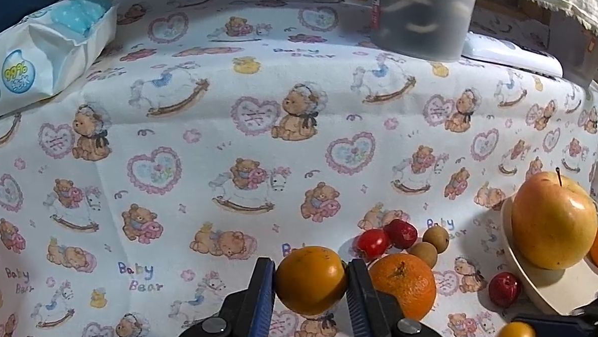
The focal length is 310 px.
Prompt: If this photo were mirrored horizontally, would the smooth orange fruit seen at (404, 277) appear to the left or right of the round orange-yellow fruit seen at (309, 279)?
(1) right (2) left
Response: 2

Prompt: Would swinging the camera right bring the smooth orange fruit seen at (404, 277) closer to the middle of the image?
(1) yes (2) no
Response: 1

